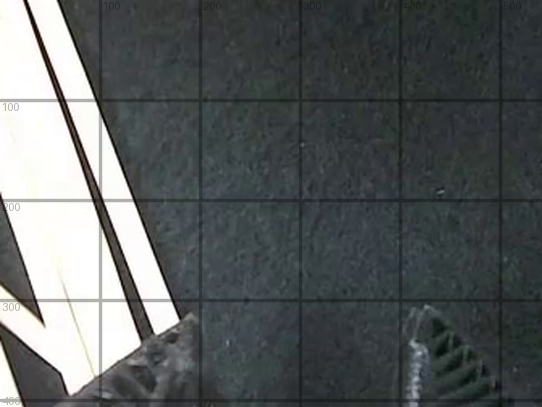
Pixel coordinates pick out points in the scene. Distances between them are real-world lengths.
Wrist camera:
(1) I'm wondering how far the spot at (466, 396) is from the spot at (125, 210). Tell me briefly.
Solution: Somewhere around 82 millimetres.
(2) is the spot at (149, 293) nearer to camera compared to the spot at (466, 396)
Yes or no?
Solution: no
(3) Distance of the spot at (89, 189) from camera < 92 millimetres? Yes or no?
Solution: no
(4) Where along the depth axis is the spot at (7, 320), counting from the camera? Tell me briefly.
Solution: Looks like 151 millimetres.
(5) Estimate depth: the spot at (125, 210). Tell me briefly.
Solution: It's roughly 158 millimetres from the lens.
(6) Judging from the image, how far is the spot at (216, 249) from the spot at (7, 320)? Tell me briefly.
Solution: 46 millimetres or so.
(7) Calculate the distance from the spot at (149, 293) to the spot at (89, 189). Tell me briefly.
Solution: It comes to 26 millimetres.
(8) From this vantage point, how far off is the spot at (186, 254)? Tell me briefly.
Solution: I'd estimate 160 millimetres.
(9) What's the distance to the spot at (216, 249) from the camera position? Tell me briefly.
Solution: Around 162 millimetres.
